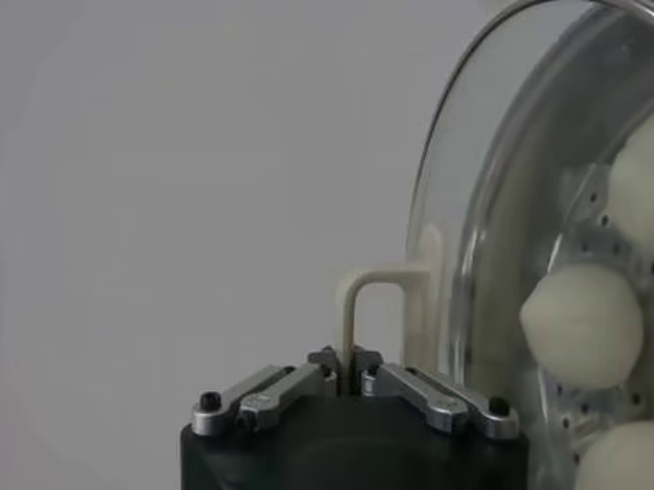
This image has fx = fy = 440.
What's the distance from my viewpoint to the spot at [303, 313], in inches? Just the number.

22.0

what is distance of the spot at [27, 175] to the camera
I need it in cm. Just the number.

53.6

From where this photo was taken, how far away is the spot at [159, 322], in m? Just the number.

0.557

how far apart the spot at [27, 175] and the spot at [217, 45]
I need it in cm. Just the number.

28.5

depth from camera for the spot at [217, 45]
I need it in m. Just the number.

0.542

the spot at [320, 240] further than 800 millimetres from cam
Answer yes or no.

No

